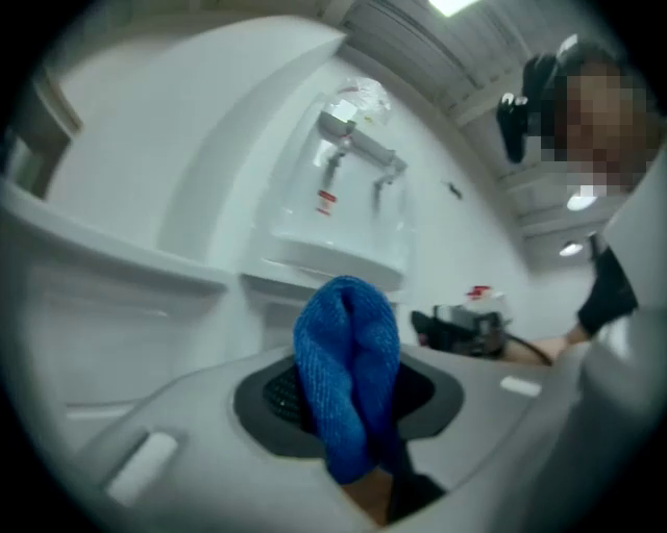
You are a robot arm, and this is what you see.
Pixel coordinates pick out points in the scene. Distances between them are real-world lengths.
the point at (463,296)–the point at (373,182) distance = 44 in
the point at (400,262)–the point at (356,211) distance = 5 in
the point at (377,154)–the point at (285,277) distance = 14 in
closest to lens, the point at (285,277) or the point at (380,360) = The point at (380,360)
the point at (377,154) depth estimate = 13 in
depth at the point at (463,296) = 38 in
